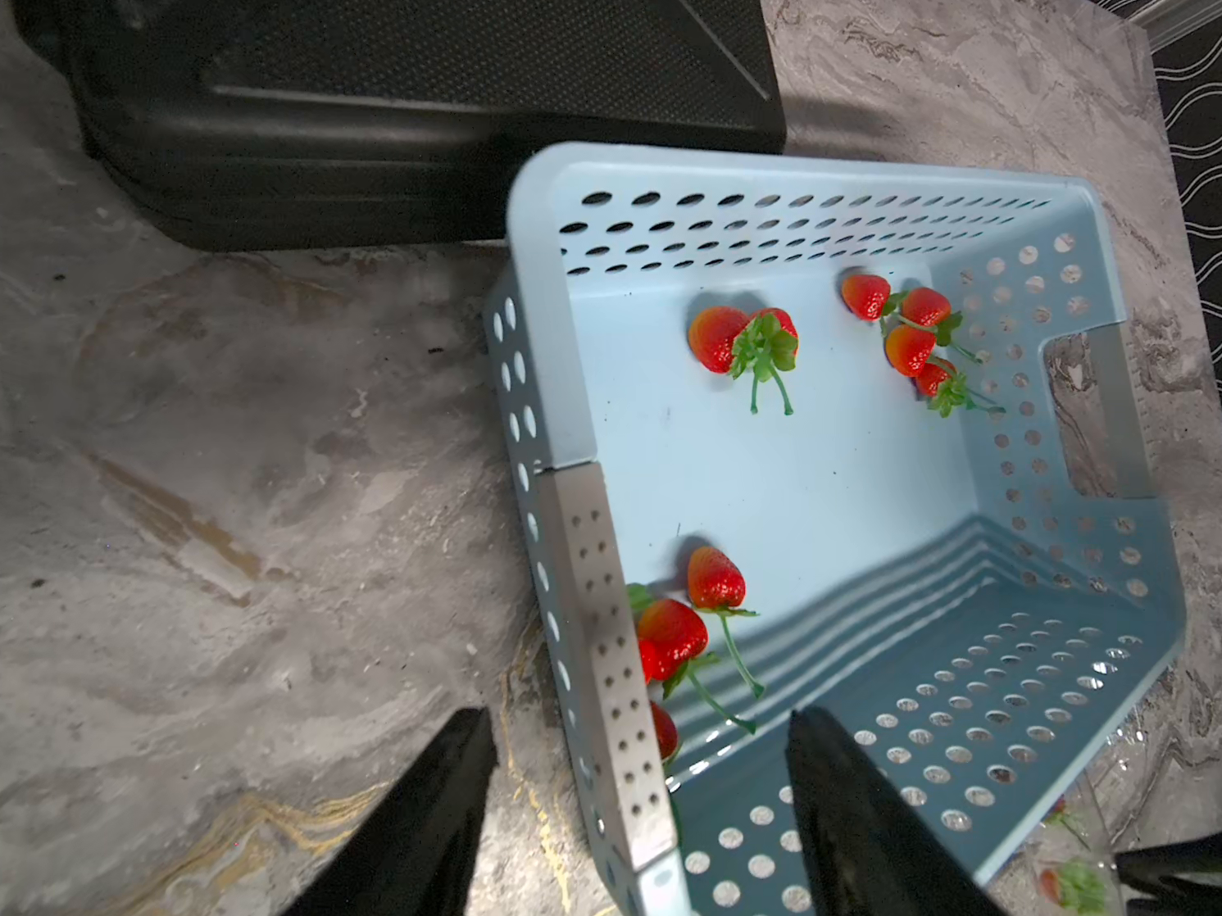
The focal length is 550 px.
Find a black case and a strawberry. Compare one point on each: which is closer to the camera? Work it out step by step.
Black case: at (311, 103), depth ≈ 11.4 cm
Strawberry: at (715, 585), depth ≈ 21.3 cm
Compare the depths: 11.4 < 21.3
Closer: black case
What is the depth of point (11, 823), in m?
0.127
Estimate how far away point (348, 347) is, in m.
0.170
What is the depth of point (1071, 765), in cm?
19.9
